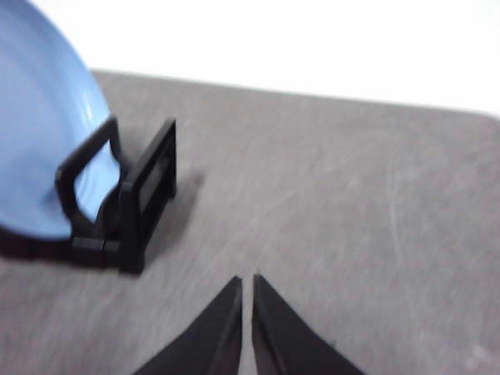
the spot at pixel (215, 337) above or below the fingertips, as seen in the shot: below
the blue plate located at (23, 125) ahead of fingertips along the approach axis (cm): 19.7
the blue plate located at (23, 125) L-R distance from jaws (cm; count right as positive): -17.8
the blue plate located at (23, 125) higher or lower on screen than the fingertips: higher
